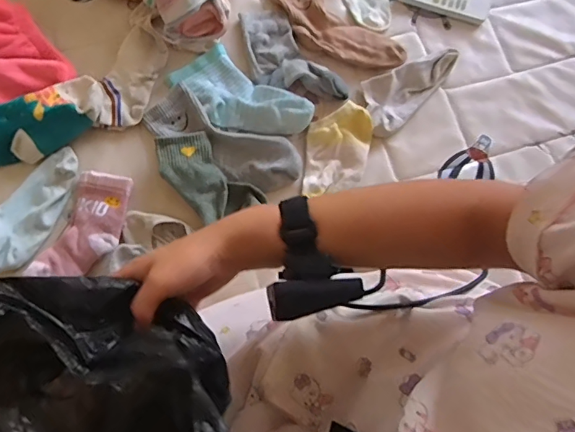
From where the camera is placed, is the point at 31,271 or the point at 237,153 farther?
the point at 237,153

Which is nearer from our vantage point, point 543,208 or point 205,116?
point 543,208

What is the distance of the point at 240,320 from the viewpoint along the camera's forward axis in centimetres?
49.2

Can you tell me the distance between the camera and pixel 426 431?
1.070 ft

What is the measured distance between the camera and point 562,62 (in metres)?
0.71

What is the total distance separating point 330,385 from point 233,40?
0.46 metres

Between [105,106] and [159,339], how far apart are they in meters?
0.37

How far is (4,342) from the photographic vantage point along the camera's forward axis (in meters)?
0.35

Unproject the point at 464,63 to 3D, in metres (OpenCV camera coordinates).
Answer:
(0.242, -0.218, 0.687)

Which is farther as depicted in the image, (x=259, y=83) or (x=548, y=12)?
(x=548, y=12)

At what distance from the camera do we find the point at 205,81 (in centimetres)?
61.3

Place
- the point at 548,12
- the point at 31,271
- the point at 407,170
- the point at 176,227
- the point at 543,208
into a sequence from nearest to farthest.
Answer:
the point at 543,208, the point at 31,271, the point at 176,227, the point at 407,170, the point at 548,12

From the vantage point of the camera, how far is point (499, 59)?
70.0cm

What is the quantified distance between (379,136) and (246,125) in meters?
0.18

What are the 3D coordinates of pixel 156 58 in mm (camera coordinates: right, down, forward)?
(-182, -219, 604)

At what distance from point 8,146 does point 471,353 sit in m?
0.55

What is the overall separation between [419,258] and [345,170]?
0.25 meters

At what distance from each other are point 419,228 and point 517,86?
16.87 inches

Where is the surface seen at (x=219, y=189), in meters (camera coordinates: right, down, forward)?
(-0.090, -0.035, 0.582)

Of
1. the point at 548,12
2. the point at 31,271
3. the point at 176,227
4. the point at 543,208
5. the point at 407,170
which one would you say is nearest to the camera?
the point at 543,208

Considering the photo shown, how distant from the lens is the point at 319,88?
630 mm

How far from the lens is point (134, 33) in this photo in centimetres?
59.0

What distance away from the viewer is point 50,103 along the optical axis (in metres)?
0.54
